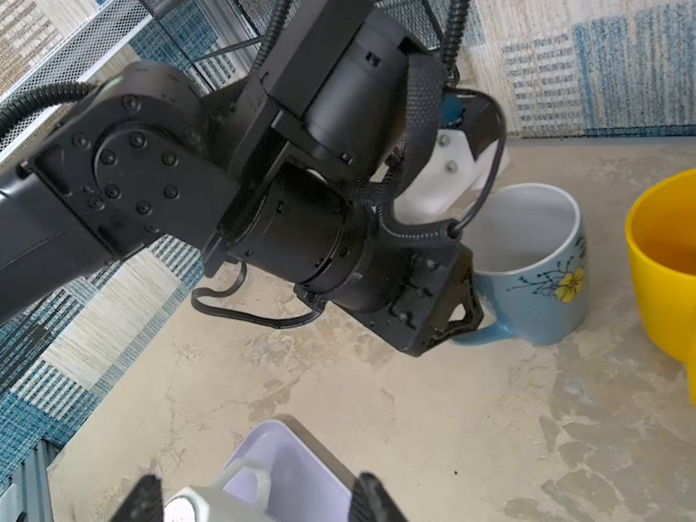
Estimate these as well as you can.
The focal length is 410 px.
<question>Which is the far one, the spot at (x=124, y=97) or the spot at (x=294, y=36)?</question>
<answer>spot at (x=294, y=36)</answer>
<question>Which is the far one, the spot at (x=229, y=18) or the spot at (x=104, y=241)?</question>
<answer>spot at (x=229, y=18)</answer>
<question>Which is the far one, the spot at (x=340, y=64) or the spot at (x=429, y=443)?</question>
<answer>spot at (x=429, y=443)</answer>
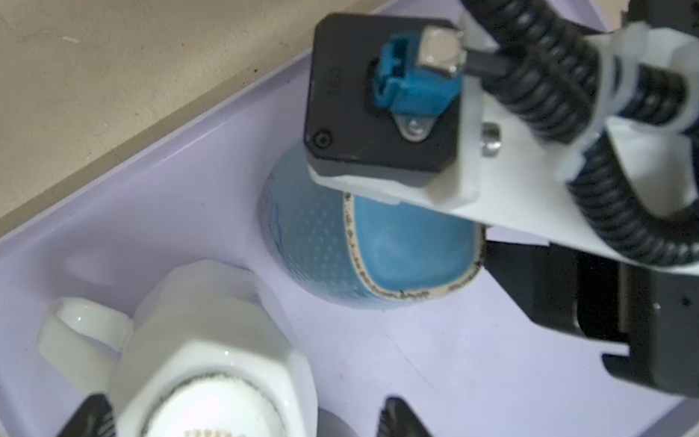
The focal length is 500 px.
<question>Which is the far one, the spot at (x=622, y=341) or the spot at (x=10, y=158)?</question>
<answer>spot at (x=10, y=158)</answer>
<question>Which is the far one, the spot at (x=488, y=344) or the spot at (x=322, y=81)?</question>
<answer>spot at (x=488, y=344)</answer>
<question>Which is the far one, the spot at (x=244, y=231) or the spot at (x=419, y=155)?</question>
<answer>spot at (x=244, y=231)</answer>
